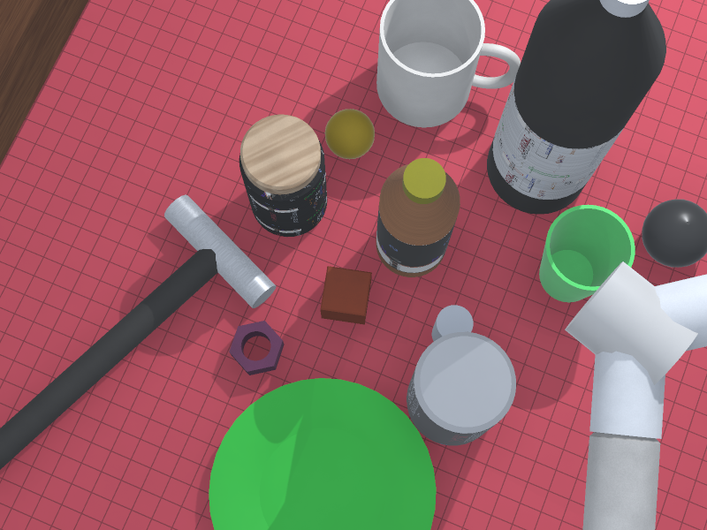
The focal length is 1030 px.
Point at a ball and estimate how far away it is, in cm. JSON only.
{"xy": [349, 133], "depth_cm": 86.5}
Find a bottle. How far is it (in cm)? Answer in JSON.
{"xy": [416, 217], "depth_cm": 74.9}
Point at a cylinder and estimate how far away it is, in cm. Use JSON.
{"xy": [452, 321], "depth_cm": 81.9}
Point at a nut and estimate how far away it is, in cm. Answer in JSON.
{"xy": [247, 335], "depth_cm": 84.5}
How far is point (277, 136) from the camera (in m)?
0.777
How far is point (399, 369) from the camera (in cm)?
85.6
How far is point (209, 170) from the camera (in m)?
0.900
